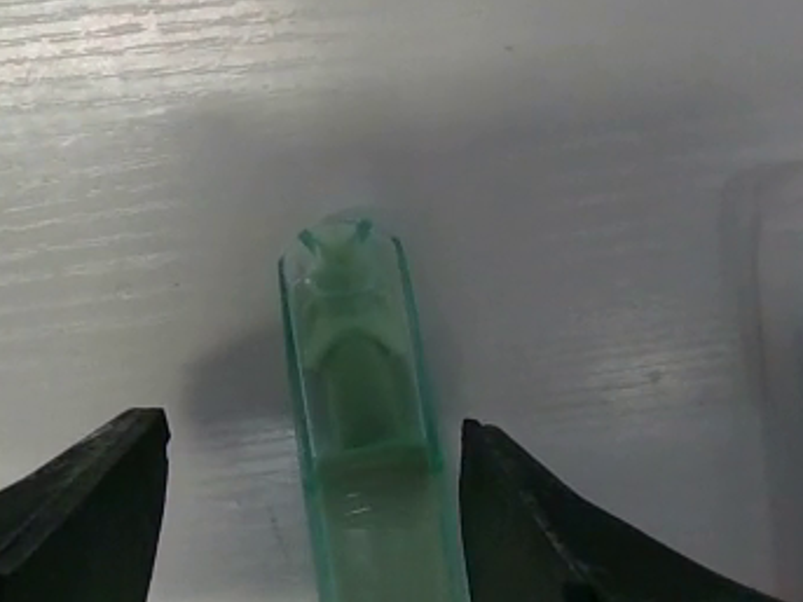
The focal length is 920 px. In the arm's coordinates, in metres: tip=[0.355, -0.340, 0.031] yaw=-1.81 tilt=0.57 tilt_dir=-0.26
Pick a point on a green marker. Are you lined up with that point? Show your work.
Green marker: at (382, 518)
Where the gripper would land: (306, 436)
Offset right in the image ≈ 0.013 m
Offset up in the image ≈ -0.014 m
Image right, in the arm's axes = (cos(yaw), sin(yaw)) = (cos(-1.81), sin(-1.81)) = (-0.237, -0.972)
Image up, in the arm's axes = (-sin(yaw), cos(yaw)) = (0.972, -0.237)
Move = offset right · image right + offset up · image up = 0.013 · (-0.237, -0.972) + (-0.014) · (0.972, -0.237) = (-0.017, -0.009) m
New position = tip + move = (0.355, -0.340) + (-0.017, -0.009) = (0.338, -0.349) m
Distance to move = √((-0.017)² + (-0.009)²) = 0.019 m
Lined up (within 0.02 m)? 0.019 < 0.02, so yes
